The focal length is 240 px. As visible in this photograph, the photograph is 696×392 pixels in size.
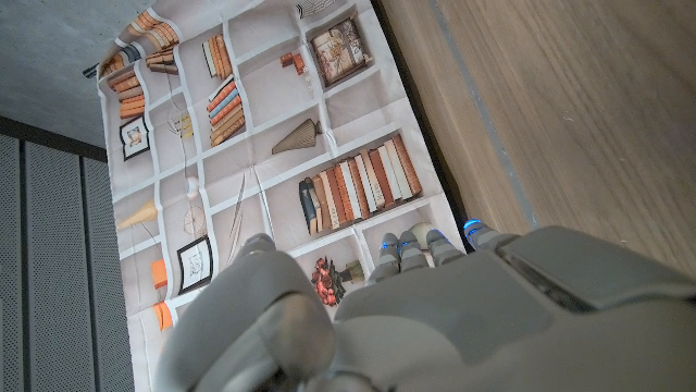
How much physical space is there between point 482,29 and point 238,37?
2.182 feet

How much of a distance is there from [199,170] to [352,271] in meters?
0.47

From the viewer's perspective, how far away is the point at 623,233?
0.504 feet

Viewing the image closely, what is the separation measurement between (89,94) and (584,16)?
1552 mm

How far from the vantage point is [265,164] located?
581 mm

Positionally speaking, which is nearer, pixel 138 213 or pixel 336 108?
pixel 336 108

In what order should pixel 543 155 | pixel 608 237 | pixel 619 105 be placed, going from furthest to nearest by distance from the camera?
pixel 543 155 > pixel 608 237 > pixel 619 105

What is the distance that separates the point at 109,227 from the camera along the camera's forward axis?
1.13 meters

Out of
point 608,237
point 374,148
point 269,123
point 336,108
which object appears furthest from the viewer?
point 269,123

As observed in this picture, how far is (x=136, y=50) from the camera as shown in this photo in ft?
2.40

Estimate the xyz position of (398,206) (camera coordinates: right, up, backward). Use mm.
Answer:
(98, 3, -476)

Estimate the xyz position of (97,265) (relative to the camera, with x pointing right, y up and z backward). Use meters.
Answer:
(-1.098, -0.228, -1.051)

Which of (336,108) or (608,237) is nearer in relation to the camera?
(608,237)

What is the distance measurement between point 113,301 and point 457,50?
4.837 feet

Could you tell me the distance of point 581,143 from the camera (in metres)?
0.16

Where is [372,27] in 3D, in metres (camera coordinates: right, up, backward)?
(0.054, 0.386, -0.562)

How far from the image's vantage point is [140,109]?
2.301 ft

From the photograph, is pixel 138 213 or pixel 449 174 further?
pixel 138 213

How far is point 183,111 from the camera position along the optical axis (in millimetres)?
669

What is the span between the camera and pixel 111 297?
1.04m

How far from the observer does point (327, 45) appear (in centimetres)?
59.5

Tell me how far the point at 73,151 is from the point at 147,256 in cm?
101.6

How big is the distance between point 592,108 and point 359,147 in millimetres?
409
